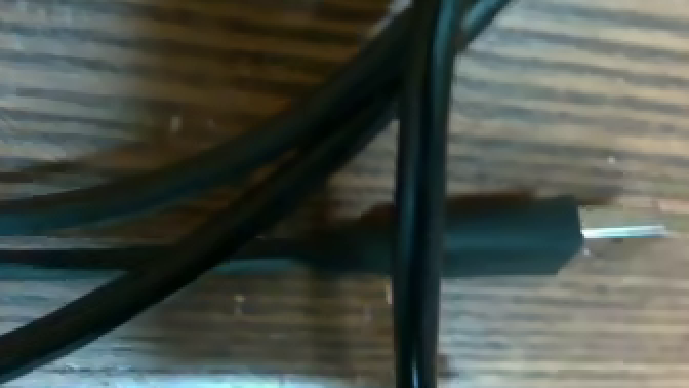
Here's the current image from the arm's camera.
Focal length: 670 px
Roughly how far is the spot at x=97, y=159 from the silver-tipped plug at x=501, y=235 in the actual scene?
5.7 cm
Work out how far the spot at x=333, y=243 is from the camera's viewpoint.
9.7 cm
dist the spot at x=333, y=243 to the spot at x=37, y=311?
4.2 cm
